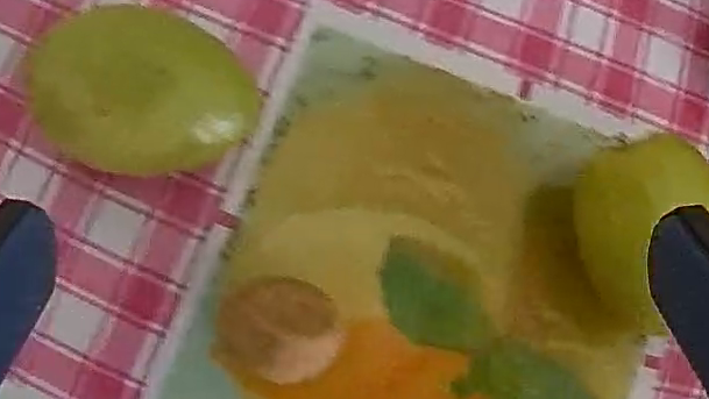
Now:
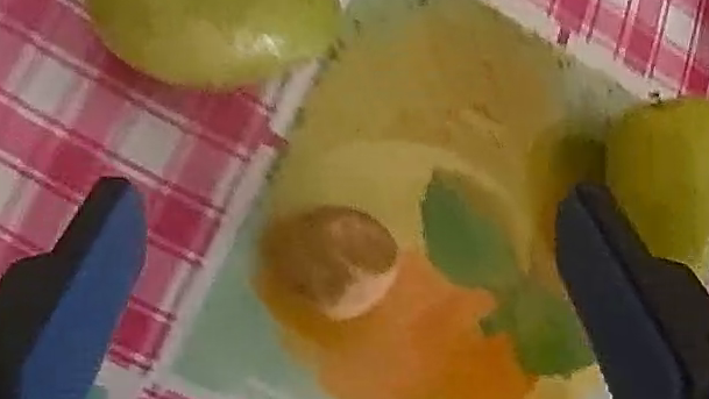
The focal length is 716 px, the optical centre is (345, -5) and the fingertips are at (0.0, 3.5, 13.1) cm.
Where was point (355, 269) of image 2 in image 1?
[284, 334]
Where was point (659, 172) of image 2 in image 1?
[615, 218]
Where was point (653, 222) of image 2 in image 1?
[617, 270]
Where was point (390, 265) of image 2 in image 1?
[329, 330]
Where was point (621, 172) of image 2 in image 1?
[584, 220]
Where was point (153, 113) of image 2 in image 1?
[116, 202]
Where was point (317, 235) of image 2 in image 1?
[248, 303]
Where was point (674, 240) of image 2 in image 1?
[634, 287]
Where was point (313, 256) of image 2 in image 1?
[247, 323]
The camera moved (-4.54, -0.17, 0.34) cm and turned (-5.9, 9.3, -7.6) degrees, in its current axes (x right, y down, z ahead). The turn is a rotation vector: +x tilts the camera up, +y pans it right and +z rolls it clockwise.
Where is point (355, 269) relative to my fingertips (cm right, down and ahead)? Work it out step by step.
In image 1: (284, 334)
Lens distortion: noticeable, but triangulation still works here
Corrected for the turn = (284, 334) rotated by (5.9, -9.3, 7.6) degrees = (130, 238)
Shift in x = 130 - 355 = -225 px
Pixels from centre = 130 - 345 = -215 px
Depth = (focal length * move right - pixels from centre * move ahead) / shift = (716 * (-4.54) - (-215) * 0.34) / (-225) = (-3250.64 - (-73.1)) / (-225) = -3177.54 / (-225) = 14.1 cm
Right of the camera ~ 0.2 cm
Down from the camera ~ 5.7 cm
Offset = (right, down, depth) - fingertips = (0.2, 5.7, 14.1) - (0.0, 3.5, 13.1) = (0.2, 2.2, 1.0) cm
If I closed now, would that point be between the fingertips? no
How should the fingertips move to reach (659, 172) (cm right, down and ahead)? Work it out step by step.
In image 1: (615, 218)
Lens distortion: noticeable, but triangulation still works here
Corrected for the turn = (615, 218) rotated by (5.9, -9.3, 7.6) degrees = (459, 156)
Shift in x = 459 - 659 = -200 px
Pixels from centre = 459 - 345 = 114 px
Depth = (focal length * move right - pixels from centre * move ahead) / shift = (716 * (-4.54) - 114 * 0.34) / (-200) = (-3250.64 - 38.76) / (-200) = -3289.4 / (-200) = 16.4 cm
Right of the camera ~ 7.9 cm
Down from the camera ~ 4.4 cm
Offset = (right, down, depth) - fingertips = (7.9, 4.4, 16.4) - (0.0, 3.5, 13.1) = (7.9, 0.9, 3.3) cm
If I closed now, would that point be between the fingertips? no
